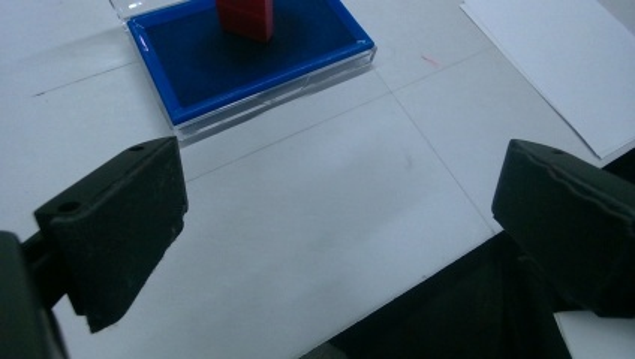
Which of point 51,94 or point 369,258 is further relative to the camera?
point 51,94

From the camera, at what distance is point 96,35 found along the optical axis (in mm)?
213

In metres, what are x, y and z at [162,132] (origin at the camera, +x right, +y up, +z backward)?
(-0.090, 0.028, -0.189)

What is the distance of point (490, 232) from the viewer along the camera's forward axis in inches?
7.15

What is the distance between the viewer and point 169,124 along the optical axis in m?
0.184

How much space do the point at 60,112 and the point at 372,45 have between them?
7.53 inches

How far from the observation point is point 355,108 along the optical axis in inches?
8.12

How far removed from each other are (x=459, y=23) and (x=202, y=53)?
0.612 feet

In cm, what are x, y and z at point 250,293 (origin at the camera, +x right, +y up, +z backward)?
(-3.3, -5.6, -15.9)

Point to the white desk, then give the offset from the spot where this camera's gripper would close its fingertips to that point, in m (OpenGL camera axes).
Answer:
[300, 225], offset (-0.014, -0.029, -0.066)

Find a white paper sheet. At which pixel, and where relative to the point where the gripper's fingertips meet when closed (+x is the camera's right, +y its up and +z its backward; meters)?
(562, 68), offset (0.173, 0.076, -0.126)

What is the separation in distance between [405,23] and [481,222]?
153 millimetres

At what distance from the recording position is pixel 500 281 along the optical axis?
17.1cm

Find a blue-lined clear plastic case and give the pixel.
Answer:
(225, 83)

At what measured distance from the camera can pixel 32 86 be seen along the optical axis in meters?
0.194

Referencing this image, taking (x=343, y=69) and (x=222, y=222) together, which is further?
(x=343, y=69)

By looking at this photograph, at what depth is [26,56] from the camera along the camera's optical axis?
0.202 meters

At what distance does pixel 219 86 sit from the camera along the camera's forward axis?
0.615ft

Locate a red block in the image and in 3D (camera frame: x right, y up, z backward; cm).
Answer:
(247,17), at (-4.1, 9.6, -19.2)

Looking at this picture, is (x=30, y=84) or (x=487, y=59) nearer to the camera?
(x=30, y=84)

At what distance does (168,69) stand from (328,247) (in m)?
0.138
